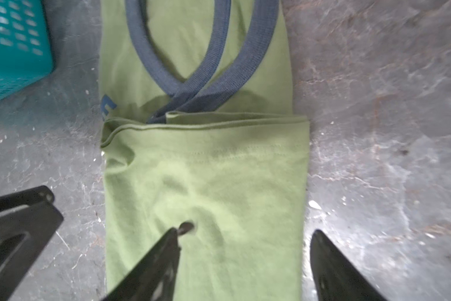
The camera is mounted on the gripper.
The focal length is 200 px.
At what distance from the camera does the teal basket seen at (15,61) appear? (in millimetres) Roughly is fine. Looks like 201 mm.
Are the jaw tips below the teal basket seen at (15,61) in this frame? Yes.
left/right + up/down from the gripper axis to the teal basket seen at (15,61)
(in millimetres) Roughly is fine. You'd move 235 mm to the left and 52 mm up.
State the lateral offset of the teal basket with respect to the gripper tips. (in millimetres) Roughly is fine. Looks like 235 mm to the left.
